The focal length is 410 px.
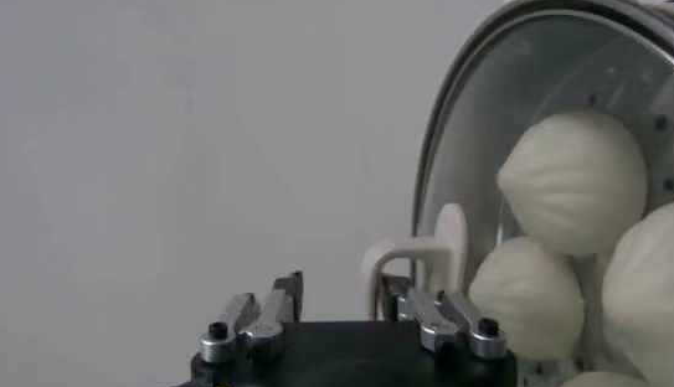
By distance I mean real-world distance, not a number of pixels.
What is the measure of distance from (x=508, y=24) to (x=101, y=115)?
0.473 metres

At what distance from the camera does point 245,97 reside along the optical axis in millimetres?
500

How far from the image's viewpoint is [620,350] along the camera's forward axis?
22.5 cm

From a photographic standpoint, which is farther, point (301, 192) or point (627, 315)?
point (301, 192)

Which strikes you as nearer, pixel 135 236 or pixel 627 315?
pixel 627 315

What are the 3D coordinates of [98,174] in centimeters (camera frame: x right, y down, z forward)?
(-29.6, -2.4, 49.0)

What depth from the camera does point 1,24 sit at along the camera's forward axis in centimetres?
47.4

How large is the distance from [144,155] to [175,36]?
15.2 centimetres

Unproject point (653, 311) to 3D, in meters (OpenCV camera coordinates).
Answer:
(0.112, 0.042, 0.149)

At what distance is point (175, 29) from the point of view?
0.488 m

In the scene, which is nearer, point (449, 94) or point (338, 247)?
point (449, 94)

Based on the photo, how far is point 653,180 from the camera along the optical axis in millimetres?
206

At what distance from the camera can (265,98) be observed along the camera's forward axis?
0.502 m

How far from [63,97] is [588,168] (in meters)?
0.549

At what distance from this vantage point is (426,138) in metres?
0.303

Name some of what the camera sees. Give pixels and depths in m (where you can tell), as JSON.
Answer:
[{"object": "glass cover", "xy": [464, 142]}, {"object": "buns", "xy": [572, 177], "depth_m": 0.204}, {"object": "white handle", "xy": [451, 238]}]

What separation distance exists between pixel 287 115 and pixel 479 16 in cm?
27.6

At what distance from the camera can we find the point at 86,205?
0.491 m
